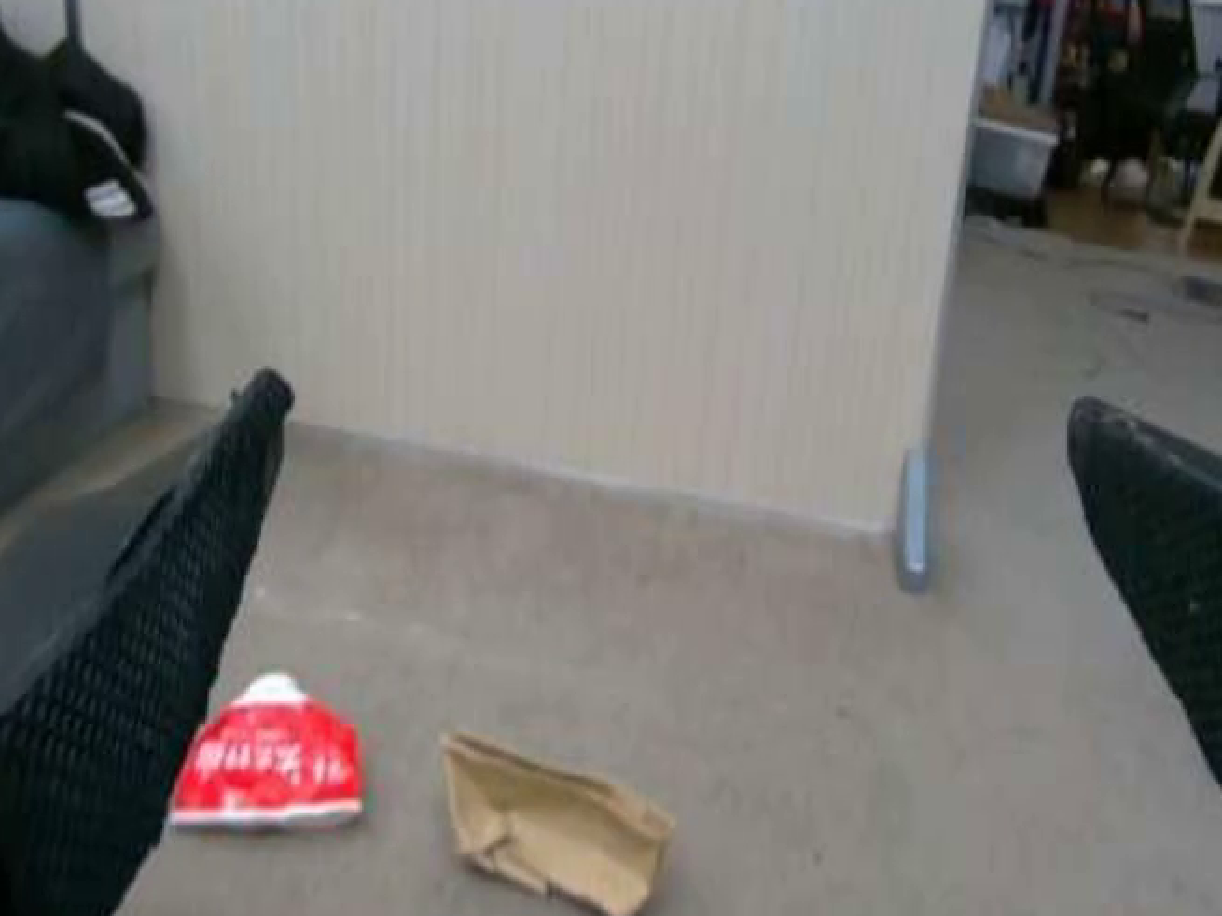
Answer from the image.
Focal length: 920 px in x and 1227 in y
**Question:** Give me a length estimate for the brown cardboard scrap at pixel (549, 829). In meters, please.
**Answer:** That's around 0.183 m.

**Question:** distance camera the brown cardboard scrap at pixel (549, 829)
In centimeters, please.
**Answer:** Approximately 75.8 cm.

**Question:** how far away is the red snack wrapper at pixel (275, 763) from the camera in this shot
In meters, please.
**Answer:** Around 0.791 m.

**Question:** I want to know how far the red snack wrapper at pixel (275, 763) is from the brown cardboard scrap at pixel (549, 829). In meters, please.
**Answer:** Roughly 0.244 m in a straight line.

